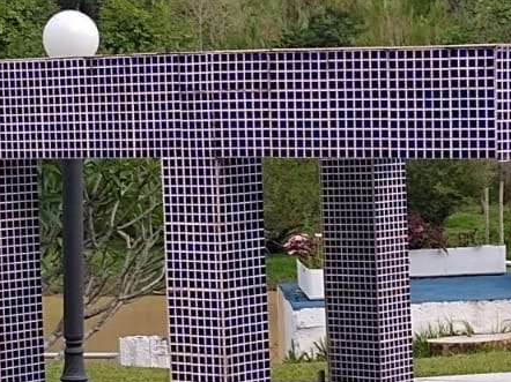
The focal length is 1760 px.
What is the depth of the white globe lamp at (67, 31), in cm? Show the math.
Edge pixels: (42, 34), (100, 34)
Actual size ≈ 28.5 cm
Size in the image = 100 − 42 = 58 px
Depth = focal length × actual size / size in the image = 1760 × 28.5 / 58 = 864.8 cm
